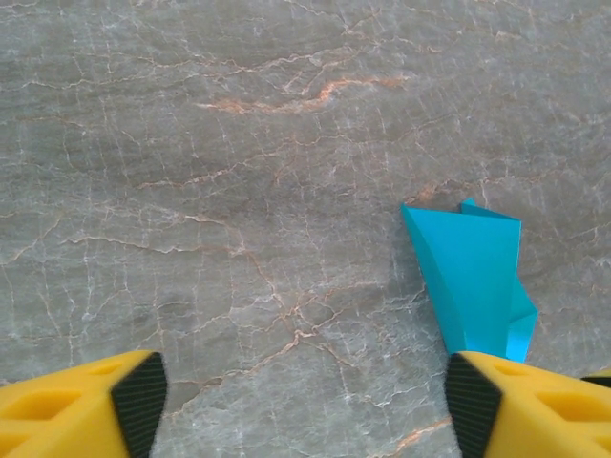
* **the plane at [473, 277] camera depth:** 0.260 m.
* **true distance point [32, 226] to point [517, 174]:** 0.377 m.
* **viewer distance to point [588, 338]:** 0.329 m.
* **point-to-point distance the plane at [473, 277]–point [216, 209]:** 0.181 m.
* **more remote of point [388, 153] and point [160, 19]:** Point [388, 153].
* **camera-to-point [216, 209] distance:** 0.244 m.
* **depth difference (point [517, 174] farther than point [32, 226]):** 0.135 m.
